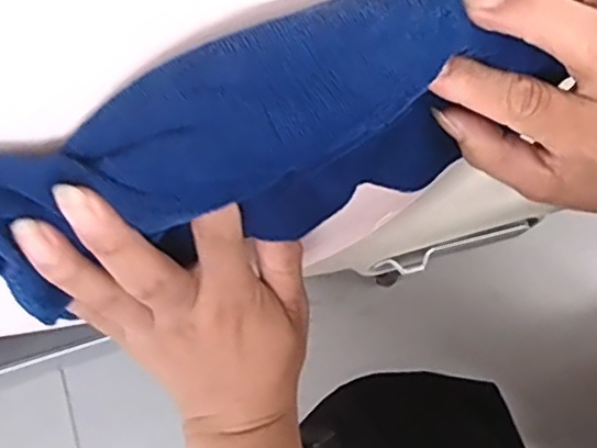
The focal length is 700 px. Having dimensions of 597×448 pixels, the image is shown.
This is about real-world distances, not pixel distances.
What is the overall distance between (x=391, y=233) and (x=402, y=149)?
21.9cm

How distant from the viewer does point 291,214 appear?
29.3cm

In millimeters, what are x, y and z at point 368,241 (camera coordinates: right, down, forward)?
(52, 13, 512)

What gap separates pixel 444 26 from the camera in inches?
9.11

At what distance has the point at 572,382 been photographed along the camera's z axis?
0.802m

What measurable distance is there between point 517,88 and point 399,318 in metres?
0.599

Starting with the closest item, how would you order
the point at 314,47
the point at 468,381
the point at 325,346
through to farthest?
the point at 314,47
the point at 468,381
the point at 325,346

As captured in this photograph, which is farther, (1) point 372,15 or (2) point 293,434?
(2) point 293,434

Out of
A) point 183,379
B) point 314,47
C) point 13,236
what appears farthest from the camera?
point 183,379

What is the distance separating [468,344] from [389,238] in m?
0.371

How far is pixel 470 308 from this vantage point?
2.738 feet

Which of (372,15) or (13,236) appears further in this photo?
(13,236)

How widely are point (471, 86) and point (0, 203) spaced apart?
0.556ft

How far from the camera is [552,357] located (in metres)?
0.812

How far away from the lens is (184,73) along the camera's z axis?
22.8 cm

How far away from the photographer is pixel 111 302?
0.938 ft

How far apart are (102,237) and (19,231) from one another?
1.15 inches

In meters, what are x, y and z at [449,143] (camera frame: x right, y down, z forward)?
(0.066, -0.035, 0.304)

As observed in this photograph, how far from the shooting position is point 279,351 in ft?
1.040

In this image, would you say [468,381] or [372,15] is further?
[468,381]

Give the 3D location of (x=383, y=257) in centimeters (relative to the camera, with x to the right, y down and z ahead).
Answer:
(6.2, 2.5, 50.9)

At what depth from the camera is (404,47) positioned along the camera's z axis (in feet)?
0.735

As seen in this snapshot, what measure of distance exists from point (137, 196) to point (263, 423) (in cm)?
14.3
